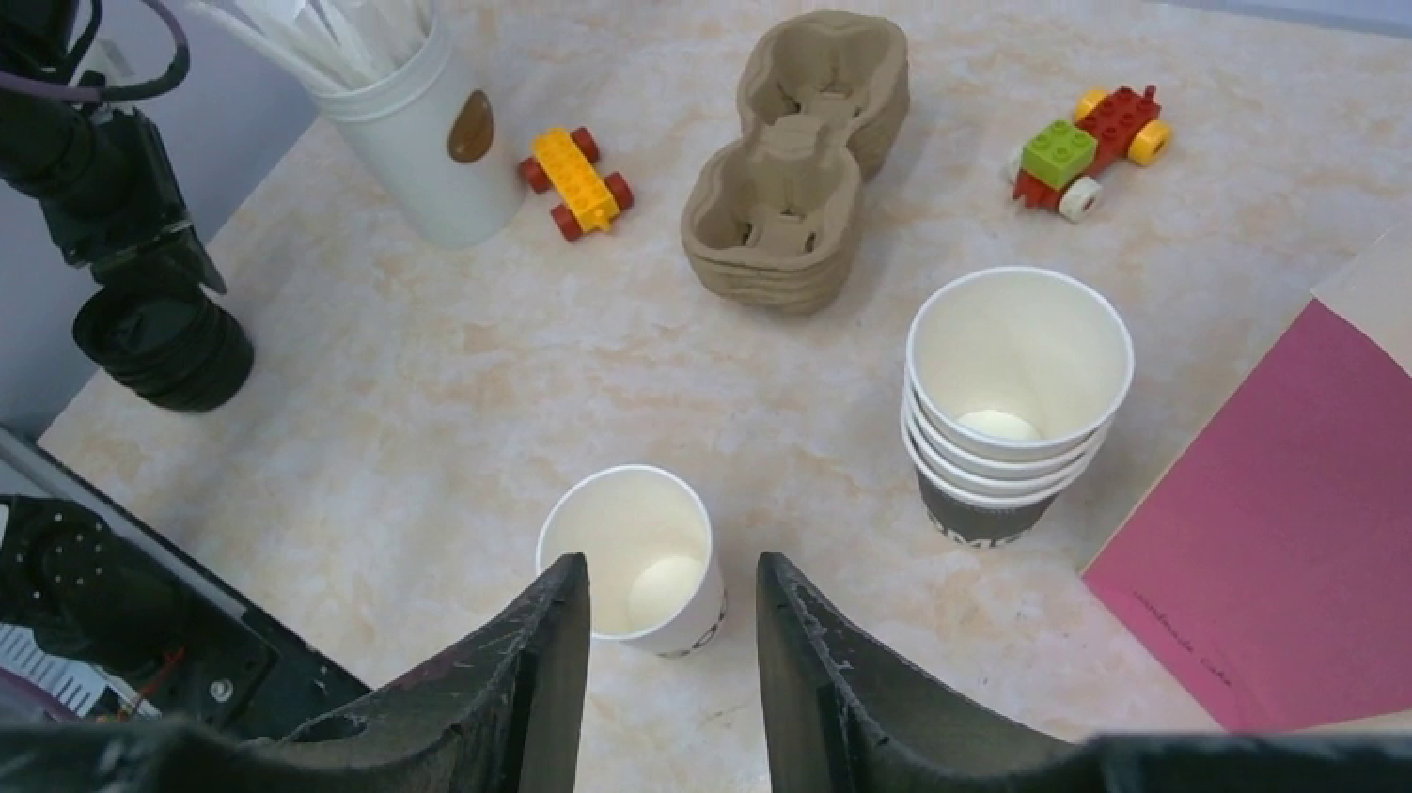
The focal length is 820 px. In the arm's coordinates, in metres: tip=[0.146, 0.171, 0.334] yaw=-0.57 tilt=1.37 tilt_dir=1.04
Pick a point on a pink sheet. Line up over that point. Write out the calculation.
Pink sheet: at (1294, 564)
Where the gripper would land: (822, 782)
Offset right in the picture: about 0.175 m
Offset up in the picture: about 0.043 m
Picture right, in the arm's axes = (cos(yaw), sin(yaw)) = (cos(-0.57), sin(-0.57)) = (0.842, -0.540)
Picture up, in the arm's axes = (-sin(yaw), cos(yaw)) = (0.540, 0.842)
Move = offset right * picture right + offset up * picture up = 0.175 * (0.842, -0.540) + 0.043 * (0.540, 0.842) = (0.171, -0.058) m
Target = tip + move = (0.146, 0.171) + (0.171, -0.058) = (0.317, 0.113) m
Length of the move = sqrt(0.171^2 + (-0.058)^2) = 0.181 m
Lined up already (within 0.02 m)? 0.181 >= 0.02, so no
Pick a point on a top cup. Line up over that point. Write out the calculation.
Top cup: at (1018, 348)
Where the gripper would land: (822, 782)
Offset right in the picture: about 0.117 m
Offset up in the picture: about 0.177 m
Picture right, in the arm's axes = (cos(yaw), sin(yaw)) = (cos(-0.57), sin(-0.57)) = (0.842, -0.540)
Picture up, in the arm's axes = (-sin(yaw), cos(yaw)) = (0.540, 0.842)
Move = offset right * picture right + offset up * picture up = 0.117 * (0.842, -0.540) + 0.177 * (0.540, 0.842) = (0.194, 0.086) m
Target = tip + move = (0.146, 0.171) + (0.194, 0.086) = (0.340, 0.257) m
Length of the move = sqrt(0.194^2 + 0.086^2) = 0.212 m
Lined up already (within 0.02 m)? 0.212 >= 0.02, so no
